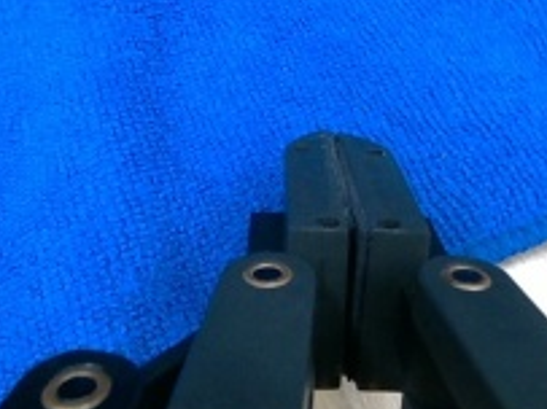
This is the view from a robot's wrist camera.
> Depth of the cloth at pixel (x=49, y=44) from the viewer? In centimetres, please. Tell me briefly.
About 12.5 centimeters from the camera.
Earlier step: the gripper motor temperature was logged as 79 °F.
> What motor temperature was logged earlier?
The logged motor temperature was 79 °F.
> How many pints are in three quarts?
There are six pints in three quarts.
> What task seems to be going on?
Possibly handling or folding fabric
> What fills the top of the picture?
A blue towel or cloth
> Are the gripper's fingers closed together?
Yes, the two fingers are pressed together.
